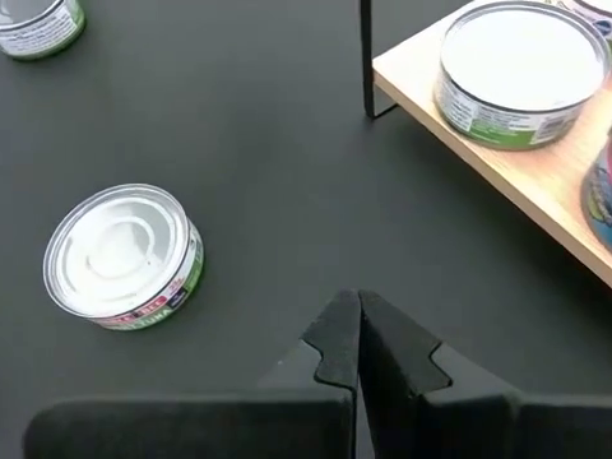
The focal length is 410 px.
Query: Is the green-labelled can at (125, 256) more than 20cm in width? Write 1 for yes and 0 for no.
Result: 0
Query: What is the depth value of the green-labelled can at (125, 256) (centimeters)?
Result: 23.5cm
